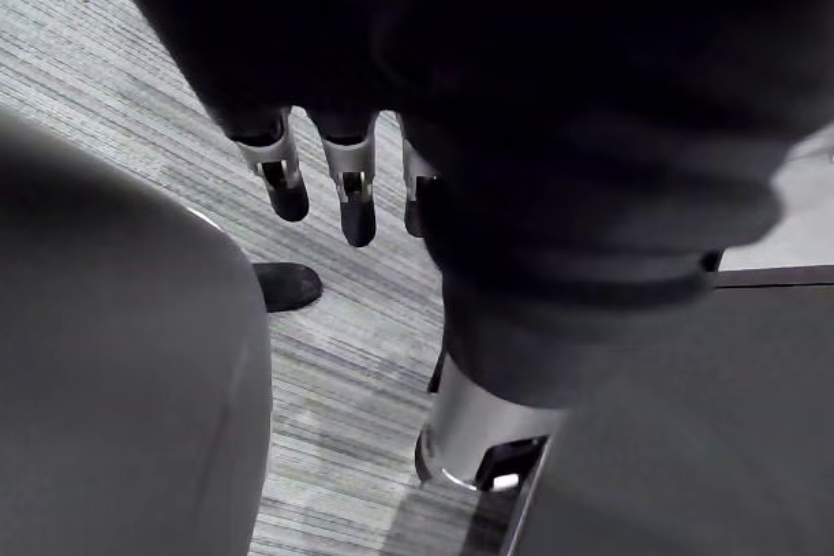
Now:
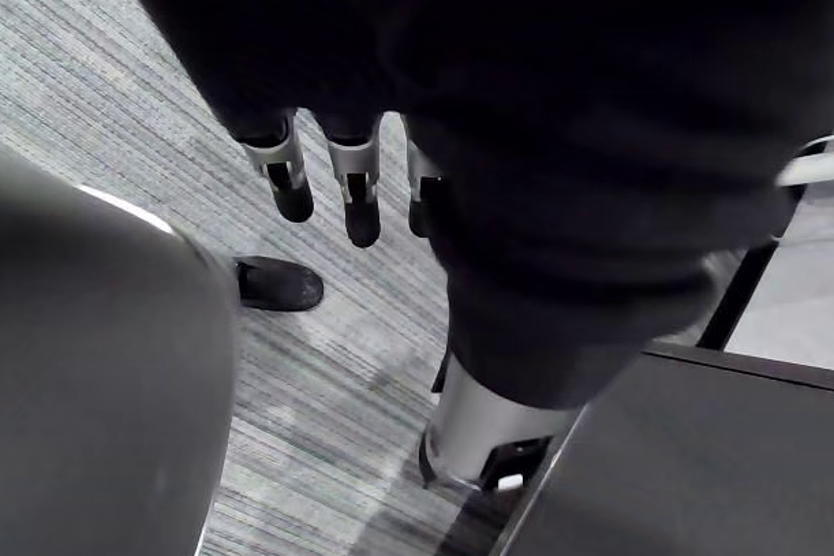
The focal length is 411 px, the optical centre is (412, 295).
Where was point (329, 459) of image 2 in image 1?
[351, 452]
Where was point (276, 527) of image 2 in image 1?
[311, 526]
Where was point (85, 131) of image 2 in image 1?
hidden
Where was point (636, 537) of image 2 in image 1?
[644, 459]
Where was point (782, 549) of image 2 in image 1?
[776, 439]
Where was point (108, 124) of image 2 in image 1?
hidden
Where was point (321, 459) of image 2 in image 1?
[342, 453]
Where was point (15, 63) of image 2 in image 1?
out of view
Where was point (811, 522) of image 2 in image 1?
[797, 409]
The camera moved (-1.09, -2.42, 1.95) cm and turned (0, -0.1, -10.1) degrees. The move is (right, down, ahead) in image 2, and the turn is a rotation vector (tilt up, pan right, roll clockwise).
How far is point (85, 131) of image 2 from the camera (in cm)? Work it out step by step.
Same point in image 1: hidden, so can't triangulate
Depth by eye ≈ 47.8 cm
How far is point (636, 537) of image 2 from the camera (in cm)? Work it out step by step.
Same point in image 1: (644, 459)
Lens distortion: small
Corrected for the turn = (644, 459) rotated by (0, 0.1, 10.1) degrees = (613, 497)
Parallax in y = 497 - 537 = -40 px
Pixels from centre = 497 - 295 = 202 px
Depth = (focal length * move down - pixels from centre * move ahead) / parallax = (411 * (-2.42) - 202 * 1.95) / (-40) = (-994.62 - 393.9) / (-40) = -1388.52 / (-40) = 34.7 cm
